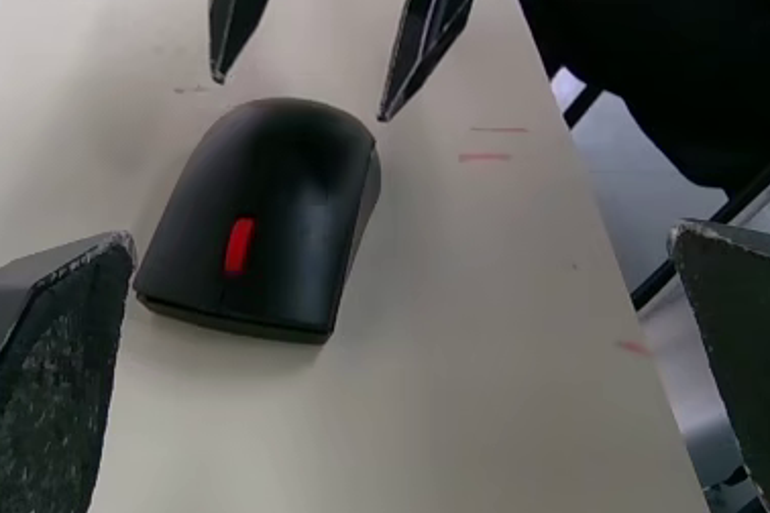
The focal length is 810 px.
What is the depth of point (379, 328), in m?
0.24
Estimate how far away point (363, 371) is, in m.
0.22
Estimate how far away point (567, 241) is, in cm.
26.7
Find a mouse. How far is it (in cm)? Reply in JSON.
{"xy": [261, 224], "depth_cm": 23.2}
